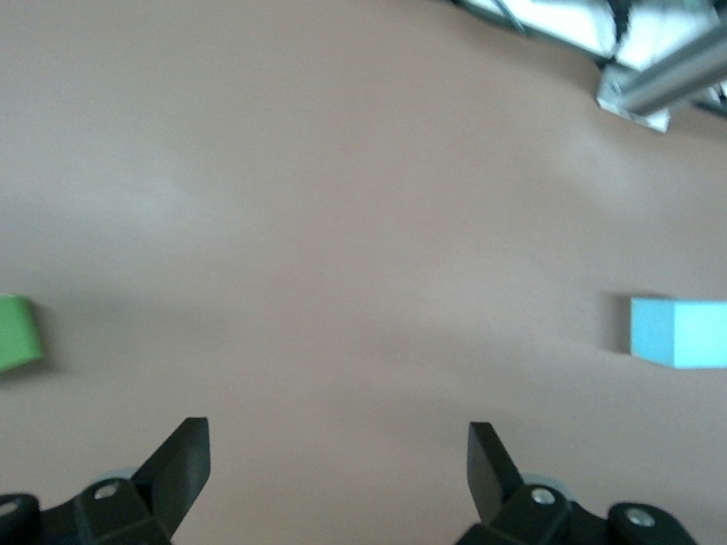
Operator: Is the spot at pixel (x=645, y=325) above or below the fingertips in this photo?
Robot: above
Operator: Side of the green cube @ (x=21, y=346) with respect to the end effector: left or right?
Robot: left
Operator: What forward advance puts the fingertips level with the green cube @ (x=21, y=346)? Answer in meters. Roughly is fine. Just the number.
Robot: 0.21
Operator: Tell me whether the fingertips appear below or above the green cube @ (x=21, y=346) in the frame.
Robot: below
